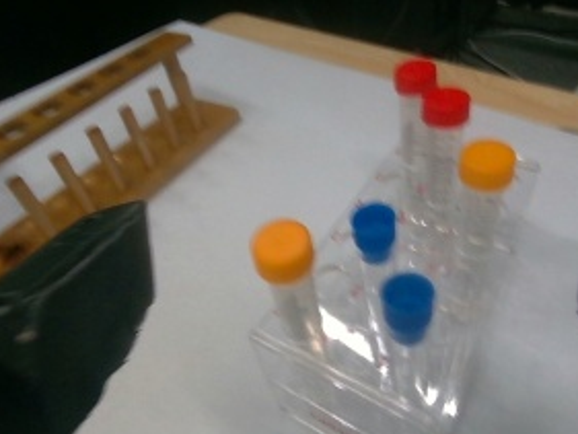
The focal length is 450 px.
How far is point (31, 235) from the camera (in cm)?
32.5
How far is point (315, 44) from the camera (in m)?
0.597
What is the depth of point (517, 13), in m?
2.031
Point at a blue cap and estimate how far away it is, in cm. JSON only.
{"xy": [406, 291], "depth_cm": 13.5}
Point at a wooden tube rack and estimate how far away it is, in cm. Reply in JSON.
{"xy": [136, 167], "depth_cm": 37.4}
